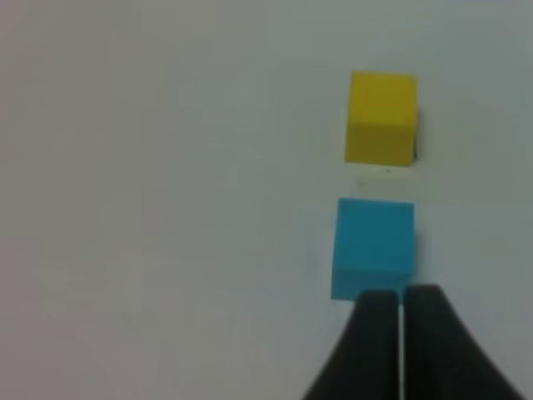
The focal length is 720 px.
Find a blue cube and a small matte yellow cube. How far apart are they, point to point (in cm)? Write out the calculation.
Blue cube: pixel (374, 247), depth ≈ 35.5 cm
Small matte yellow cube: pixel (382, 123), depth ≈ 40.2 cm
Difference in the image plane ≈ 6.3 cm
Depth difference = 40.2 - 35.5 = 4.7 cm
Total distance = √(difference in the image plane² + depth difference²) = √(6.3² + 4.7²) = 7.9 cm
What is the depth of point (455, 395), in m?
0.083
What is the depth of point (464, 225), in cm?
41.2
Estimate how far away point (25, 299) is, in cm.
36.7
